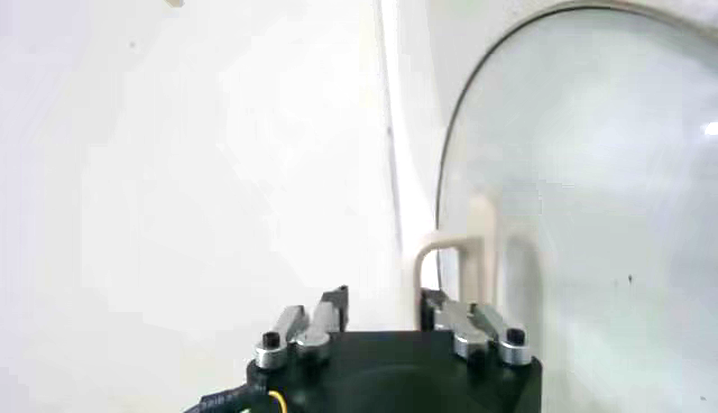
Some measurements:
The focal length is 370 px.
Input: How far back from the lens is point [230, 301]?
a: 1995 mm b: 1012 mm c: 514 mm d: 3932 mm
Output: c
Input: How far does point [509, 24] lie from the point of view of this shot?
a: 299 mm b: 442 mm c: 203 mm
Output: c
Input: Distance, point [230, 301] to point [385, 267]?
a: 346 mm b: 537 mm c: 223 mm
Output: c
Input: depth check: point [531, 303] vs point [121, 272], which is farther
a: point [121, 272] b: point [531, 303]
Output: a
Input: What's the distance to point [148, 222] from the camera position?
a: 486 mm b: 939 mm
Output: a
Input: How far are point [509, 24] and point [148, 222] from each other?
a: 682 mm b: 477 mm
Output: b
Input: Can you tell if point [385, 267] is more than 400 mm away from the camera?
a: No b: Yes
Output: b
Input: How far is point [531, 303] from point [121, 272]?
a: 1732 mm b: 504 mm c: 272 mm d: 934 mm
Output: b
